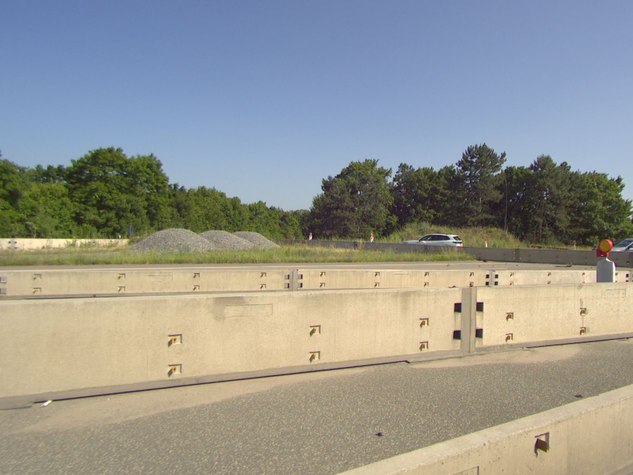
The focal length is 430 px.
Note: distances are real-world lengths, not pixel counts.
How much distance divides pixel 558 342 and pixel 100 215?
49979 mm

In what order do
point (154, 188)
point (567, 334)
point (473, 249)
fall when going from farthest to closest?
point (154, 188) → point (473, 249) → point (567, 334)

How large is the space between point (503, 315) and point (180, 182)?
68948mm

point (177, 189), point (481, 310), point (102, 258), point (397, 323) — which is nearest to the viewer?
point (397, 323)

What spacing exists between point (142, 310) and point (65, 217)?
5045cm

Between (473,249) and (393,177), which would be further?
(393,177)

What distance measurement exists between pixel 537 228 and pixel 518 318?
50182 millimetres

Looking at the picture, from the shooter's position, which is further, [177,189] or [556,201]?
[177,189]

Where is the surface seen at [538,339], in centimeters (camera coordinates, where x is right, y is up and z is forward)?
(325, -144, 628)

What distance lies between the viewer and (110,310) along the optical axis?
13.2 feet

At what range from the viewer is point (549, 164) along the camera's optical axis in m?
48.2

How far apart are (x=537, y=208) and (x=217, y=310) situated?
166 feet

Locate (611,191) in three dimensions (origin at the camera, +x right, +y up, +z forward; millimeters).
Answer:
(36739, 5441, 53325)

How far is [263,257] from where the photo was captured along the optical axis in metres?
20.9

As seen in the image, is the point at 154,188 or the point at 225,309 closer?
the point at 225,309

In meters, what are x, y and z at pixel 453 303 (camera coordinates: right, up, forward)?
(1.84, -0.85, 5.80)

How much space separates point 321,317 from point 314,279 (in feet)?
18.6

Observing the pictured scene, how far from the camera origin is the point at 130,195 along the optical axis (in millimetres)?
50397

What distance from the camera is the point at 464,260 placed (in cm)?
2364

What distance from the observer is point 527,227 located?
49381 mm

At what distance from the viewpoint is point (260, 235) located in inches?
1110

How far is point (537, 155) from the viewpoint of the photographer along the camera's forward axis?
169 feet

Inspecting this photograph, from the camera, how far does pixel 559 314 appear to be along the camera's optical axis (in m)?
6.41
